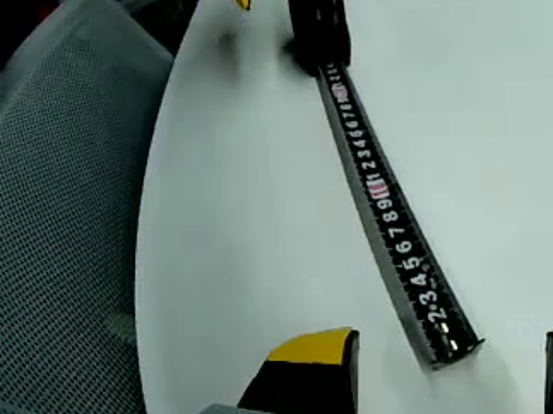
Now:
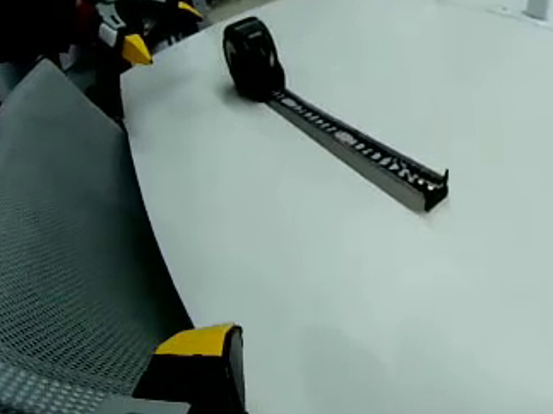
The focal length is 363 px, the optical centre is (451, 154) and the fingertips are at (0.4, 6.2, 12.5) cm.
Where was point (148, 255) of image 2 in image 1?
[129, 240]
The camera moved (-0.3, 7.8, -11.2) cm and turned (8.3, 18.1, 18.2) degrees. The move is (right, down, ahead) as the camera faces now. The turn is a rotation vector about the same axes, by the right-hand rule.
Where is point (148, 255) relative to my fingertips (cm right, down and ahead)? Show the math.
In image 1: (129, 240)
Lens distortion: too large to triangulate
Estimated depth ≈ 20.4 cm
Right of the camera ≈ -24.0 cm
Down from the camera ≈ 8.0 cm
From the fingertips = (right, down, depth) − fingertips = (-24.0, 8.0, 20.4) − (0.4, 6.2, 12.5) = (-24.4, 1.8, 7.9) cm
Would closing now pinch that exact spot? no
